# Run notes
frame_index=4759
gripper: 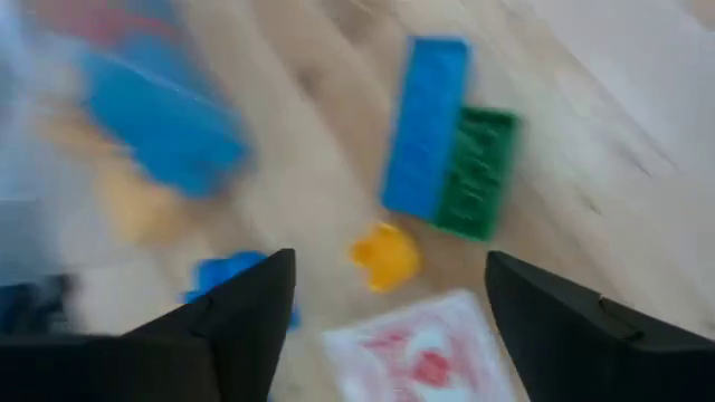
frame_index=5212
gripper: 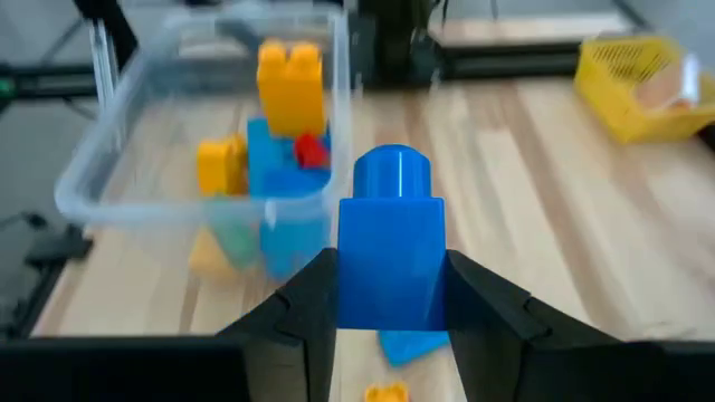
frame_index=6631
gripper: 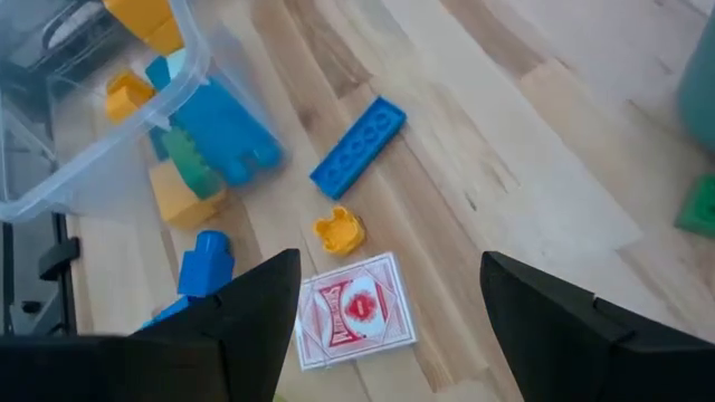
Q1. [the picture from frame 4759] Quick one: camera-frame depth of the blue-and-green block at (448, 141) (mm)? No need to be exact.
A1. ~193mm

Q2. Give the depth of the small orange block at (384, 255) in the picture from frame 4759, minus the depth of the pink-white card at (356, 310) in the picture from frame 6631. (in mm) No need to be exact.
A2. -63mm

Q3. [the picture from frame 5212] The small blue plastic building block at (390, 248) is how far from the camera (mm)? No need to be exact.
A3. ~101mm

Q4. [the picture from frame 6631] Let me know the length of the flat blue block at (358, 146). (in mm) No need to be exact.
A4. ~99mm

